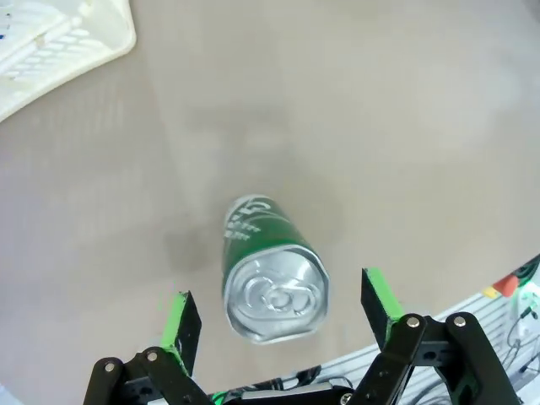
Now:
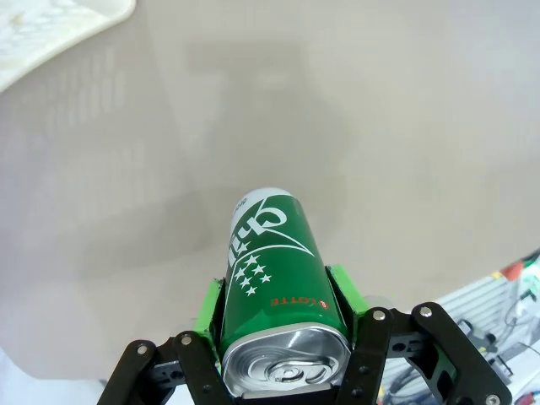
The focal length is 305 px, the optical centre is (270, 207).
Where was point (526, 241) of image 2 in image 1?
[518, 253]
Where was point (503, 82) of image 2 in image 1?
[474, 97]
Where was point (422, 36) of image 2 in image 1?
[391, 61]
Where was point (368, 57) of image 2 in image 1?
[342, 83]
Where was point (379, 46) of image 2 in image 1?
[351, 72]
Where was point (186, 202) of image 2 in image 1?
[179, 221]
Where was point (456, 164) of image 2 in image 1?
[435, 178]
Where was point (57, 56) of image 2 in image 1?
[66, 84]
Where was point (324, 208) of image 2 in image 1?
[310, 225]
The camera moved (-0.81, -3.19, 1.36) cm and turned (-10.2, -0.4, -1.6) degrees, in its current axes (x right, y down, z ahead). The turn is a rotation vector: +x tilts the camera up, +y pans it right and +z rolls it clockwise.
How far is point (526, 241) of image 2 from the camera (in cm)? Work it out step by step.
Same point in image 1: (518, 253)
Lens distortion: too large to triangulate
Depth by eye ≈ 31.6 cm
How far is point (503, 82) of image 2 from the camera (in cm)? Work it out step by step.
Same point in image 1: (474, 97)
Lens distortion: too large to triangulate
Depth by eye ≈ 22.5 cm
